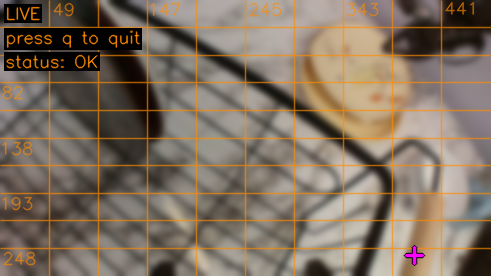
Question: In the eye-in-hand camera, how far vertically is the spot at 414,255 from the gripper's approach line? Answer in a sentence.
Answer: That's 3.1 centimetres down, gripper frame.

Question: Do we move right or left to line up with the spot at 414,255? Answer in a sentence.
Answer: It's right for the spot at 414,255.

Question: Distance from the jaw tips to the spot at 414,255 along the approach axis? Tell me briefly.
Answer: 2.3 centimetres.

